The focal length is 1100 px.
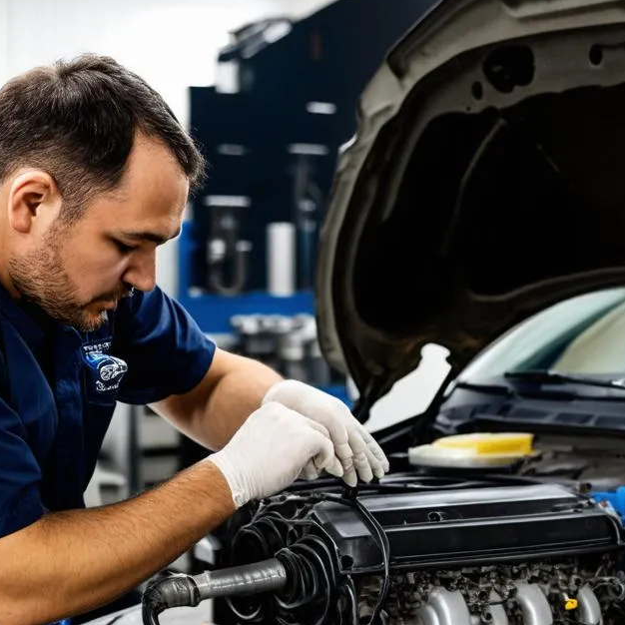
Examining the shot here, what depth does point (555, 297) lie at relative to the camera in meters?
2.37

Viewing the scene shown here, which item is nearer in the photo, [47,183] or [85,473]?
[47,183]

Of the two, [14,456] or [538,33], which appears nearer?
[14,456]

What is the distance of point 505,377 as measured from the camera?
2403mm

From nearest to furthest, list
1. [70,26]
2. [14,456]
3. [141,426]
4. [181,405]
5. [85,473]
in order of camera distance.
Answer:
[14,456] < [85,473] < [181,405] < [141,426] < [70,26]

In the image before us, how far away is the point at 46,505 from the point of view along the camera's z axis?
1613mm

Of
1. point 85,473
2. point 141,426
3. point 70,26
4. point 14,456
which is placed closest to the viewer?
point 14,456

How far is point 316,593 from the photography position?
4.51 ft

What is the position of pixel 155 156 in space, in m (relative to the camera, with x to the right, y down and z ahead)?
(-0.21, -0.21, 1.48)

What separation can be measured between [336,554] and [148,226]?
50 centimetres

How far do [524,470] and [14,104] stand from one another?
1.13 meters

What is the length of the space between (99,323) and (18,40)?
555cm

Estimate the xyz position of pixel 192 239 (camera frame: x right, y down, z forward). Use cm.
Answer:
(-60, -37, 557)

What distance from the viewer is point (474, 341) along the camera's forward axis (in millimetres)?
2482

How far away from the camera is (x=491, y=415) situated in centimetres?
231

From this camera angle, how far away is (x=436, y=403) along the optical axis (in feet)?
7.84

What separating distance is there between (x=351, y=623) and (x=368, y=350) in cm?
111

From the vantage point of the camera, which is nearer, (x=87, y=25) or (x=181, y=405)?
(x=181, y=405)

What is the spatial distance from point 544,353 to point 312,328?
323cm

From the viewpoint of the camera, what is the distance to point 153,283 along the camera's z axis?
1.62 metres

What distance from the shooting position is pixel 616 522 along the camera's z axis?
1.56 m

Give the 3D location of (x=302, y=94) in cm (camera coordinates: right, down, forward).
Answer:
(-5, -117, 596)

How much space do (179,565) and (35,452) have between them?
3307 millimetres
